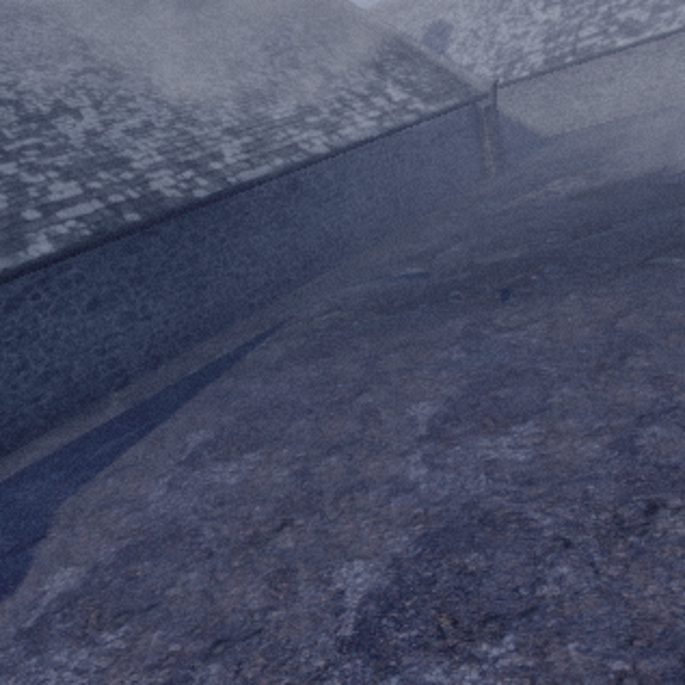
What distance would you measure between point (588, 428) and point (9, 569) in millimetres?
6537

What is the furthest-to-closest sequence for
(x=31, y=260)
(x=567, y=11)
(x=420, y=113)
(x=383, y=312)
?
(x=567, y=11) > (x=420, y=113) > (x=383, y=312) > (x=31, y=260)

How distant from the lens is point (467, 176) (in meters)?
26.3

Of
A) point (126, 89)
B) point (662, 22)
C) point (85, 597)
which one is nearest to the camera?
point (85, 597)

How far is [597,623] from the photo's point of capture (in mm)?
4690

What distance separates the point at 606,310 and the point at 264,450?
211 inches

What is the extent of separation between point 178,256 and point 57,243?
2949 millimetres

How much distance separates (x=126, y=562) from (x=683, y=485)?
529 centimetres

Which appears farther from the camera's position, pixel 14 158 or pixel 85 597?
pixel 14 158

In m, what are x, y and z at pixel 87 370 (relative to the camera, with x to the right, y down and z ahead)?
(-4.92, 0.57, 12.82)

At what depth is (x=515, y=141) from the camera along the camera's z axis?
36468mm

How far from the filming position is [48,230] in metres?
12.6

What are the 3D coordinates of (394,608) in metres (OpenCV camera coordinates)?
(0.39, 2.09, 5.28)

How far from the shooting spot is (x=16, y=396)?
38.0 feet

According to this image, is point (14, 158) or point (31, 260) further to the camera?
point (14, 158)

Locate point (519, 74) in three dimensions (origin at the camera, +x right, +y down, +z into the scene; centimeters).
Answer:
(806, -1232, 3523)

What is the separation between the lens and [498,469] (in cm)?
693

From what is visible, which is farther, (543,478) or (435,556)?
(543,478)

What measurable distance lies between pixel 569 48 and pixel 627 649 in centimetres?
3433

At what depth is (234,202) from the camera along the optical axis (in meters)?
16.4

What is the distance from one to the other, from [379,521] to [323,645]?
5.43 feet

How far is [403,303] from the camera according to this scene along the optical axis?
13.8 m

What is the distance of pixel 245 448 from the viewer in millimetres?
9017
